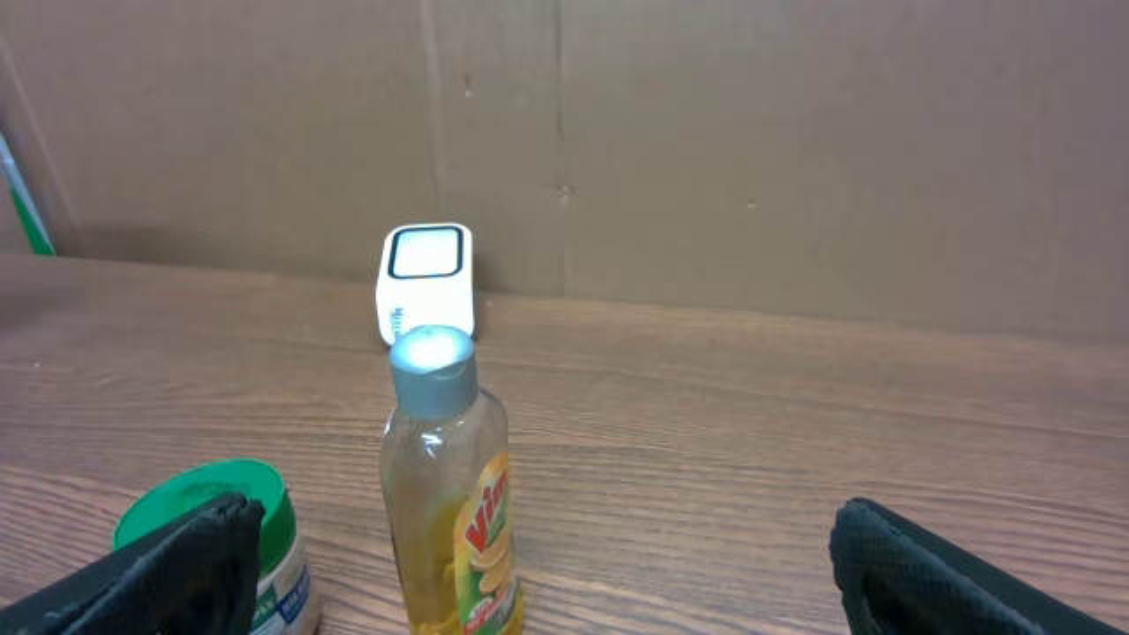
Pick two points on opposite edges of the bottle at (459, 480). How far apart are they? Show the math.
True size ≈ 4.8 cm
Edges: (384, 488), (508, 476)
Size in pixels = √((508 - 384)² + (488 - 476)²) = 125 px
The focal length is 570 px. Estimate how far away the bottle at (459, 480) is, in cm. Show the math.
Depth = focal length × true size / size in pixels = 570 × 4.8 / 125 = 21.9 cm
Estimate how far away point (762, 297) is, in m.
0.603
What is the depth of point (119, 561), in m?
0.068
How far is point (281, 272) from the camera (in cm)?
75.5
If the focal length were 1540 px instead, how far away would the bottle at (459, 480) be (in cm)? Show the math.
Depth = focal length × true size / size in pixels = 1540 × 4.8 / 125 = 59.1 cm
